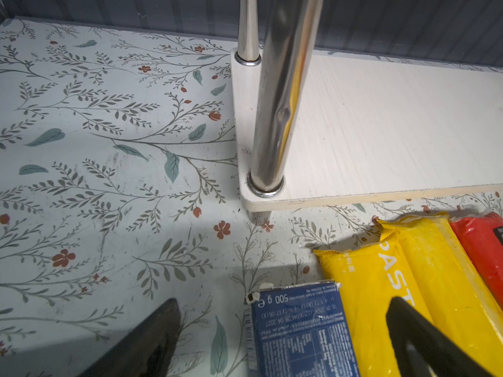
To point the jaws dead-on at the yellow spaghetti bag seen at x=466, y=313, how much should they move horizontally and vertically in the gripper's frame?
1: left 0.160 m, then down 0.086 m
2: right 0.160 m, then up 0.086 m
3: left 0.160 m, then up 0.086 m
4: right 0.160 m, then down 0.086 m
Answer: 4
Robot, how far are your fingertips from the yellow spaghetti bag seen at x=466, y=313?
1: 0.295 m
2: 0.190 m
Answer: 2
